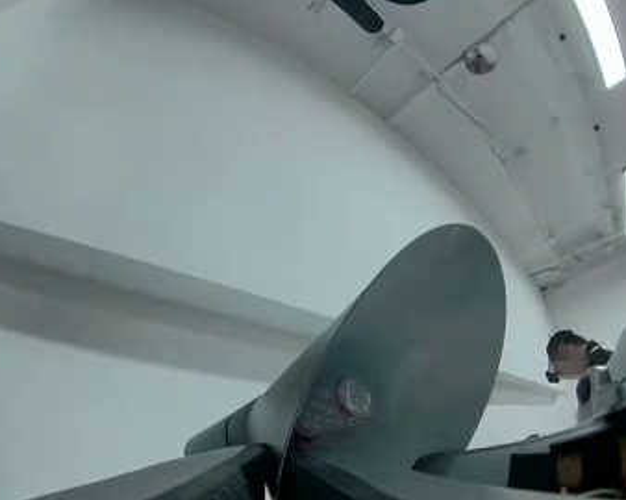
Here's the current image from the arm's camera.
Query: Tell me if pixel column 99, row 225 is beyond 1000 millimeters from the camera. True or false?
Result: false
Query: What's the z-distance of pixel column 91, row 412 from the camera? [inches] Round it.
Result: ~14 inches
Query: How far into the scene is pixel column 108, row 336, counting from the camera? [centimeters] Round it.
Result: ~46 centimeters
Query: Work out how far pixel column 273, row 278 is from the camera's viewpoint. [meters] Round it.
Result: ~0.62 meters
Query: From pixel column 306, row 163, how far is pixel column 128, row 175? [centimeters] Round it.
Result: ~60 centimeters
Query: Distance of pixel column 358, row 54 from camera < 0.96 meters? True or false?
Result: false
